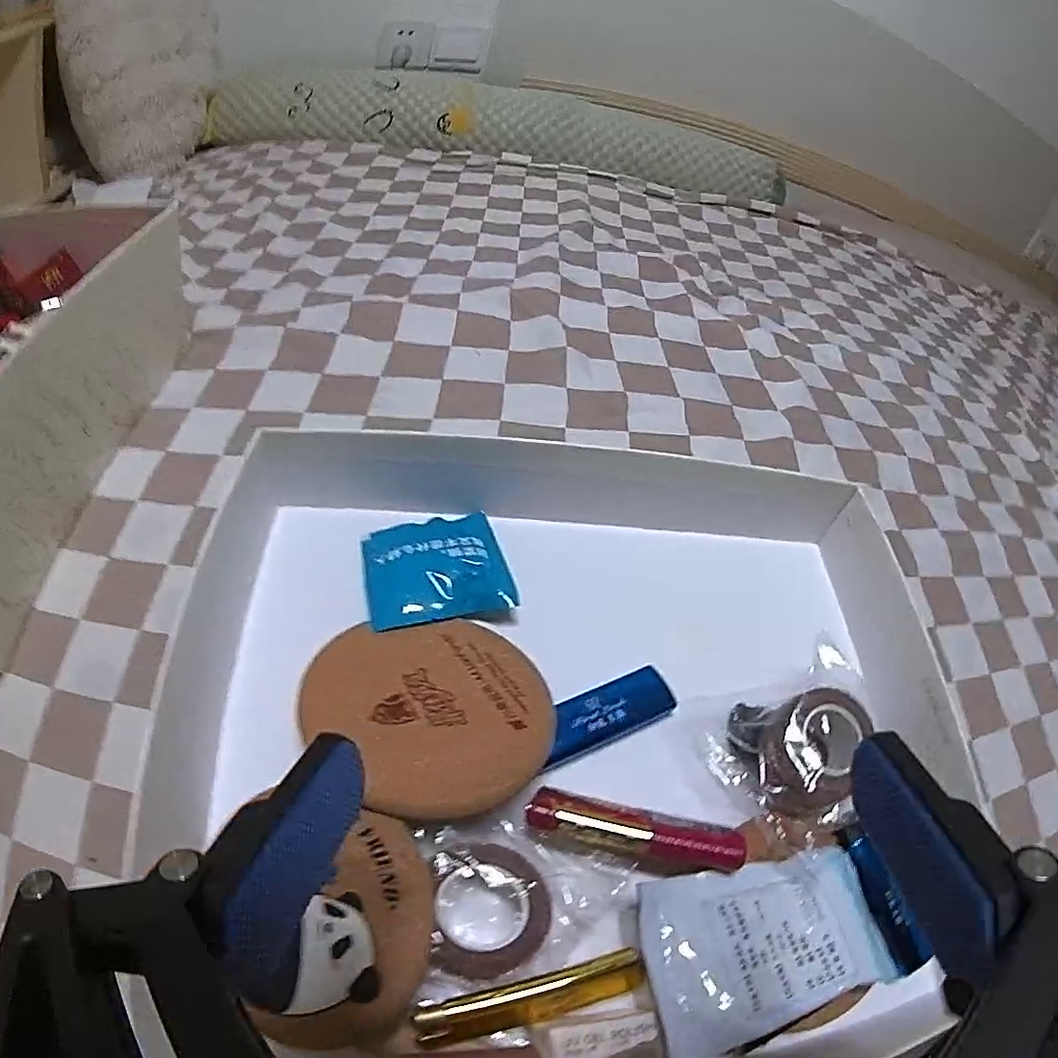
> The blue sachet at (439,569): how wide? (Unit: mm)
The blue sachet at (439,569) measures 64 mm across.
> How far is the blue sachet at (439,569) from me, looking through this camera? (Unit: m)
Looking through the camera, the blue sachet at (439,569) is about 0.252 m away.
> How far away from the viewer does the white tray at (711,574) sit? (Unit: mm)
From the lens, the white tray at (711,574) is about 306 mm away.
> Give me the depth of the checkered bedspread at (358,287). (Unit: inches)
From the lens, the checkered bedspread at (358,287) is about 15.7 in away.
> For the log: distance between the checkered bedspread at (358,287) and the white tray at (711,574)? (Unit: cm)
From the checkered bedspread at (358,287) to the white tray at (711,574) it is 34.8 cm.
